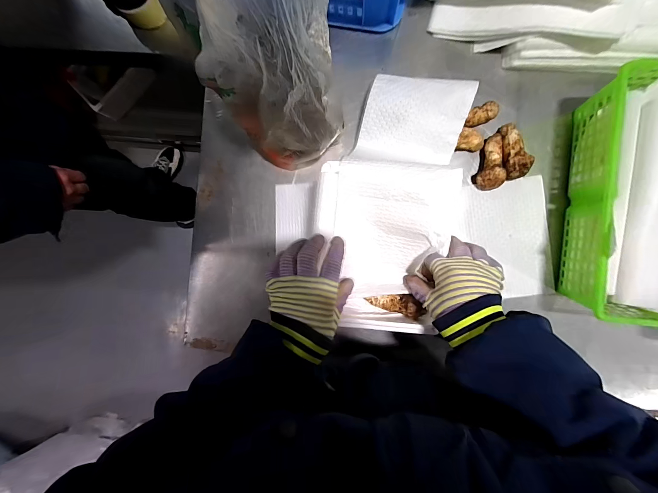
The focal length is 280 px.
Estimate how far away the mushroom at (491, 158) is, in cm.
46.6
